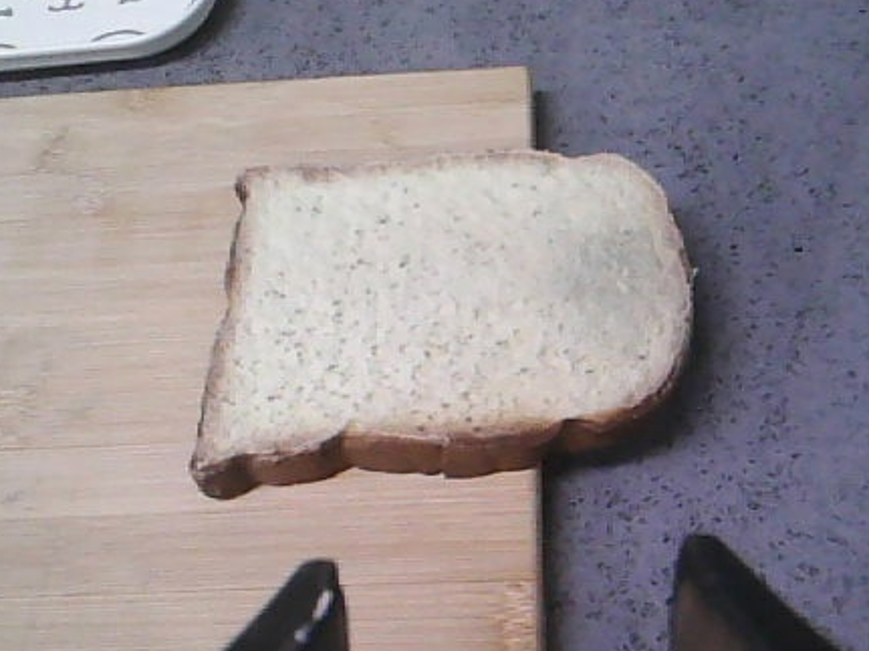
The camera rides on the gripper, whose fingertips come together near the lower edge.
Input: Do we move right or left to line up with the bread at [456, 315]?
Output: Left.
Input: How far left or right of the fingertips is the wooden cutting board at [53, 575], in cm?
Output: Left: 12.3 centimeters.
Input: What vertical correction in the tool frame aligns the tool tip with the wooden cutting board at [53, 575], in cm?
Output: Down: 8.0 centimeters.
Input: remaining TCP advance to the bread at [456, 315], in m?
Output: 0.171 meters.
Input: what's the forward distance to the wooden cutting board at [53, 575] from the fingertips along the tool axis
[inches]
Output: 5.2 inches.
